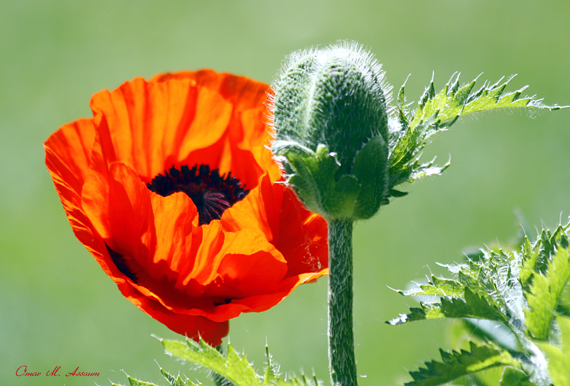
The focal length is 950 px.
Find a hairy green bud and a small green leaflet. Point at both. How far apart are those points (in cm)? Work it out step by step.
Hairy green bud: at (333, 130), depth ≈ 24.3 cm
Small green leaflet: at (443, 118), depth ≈ 25.1 cm
Gap in the image plane ≈ 2.9 cm
Depth gap = 25.1 - 24.3 = 0.8 cm
Total distance = √(gap in the image plane² + depth gap²) = √(2.9² + 0.8²) = 3.0 cm
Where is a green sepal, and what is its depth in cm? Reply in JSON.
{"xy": [319, 179], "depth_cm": 24.0}
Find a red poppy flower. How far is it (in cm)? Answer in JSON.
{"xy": [186, 200], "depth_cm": 26.8}
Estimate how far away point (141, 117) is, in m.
0.321
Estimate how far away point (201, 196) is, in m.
0.318
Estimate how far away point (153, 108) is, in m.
0.321
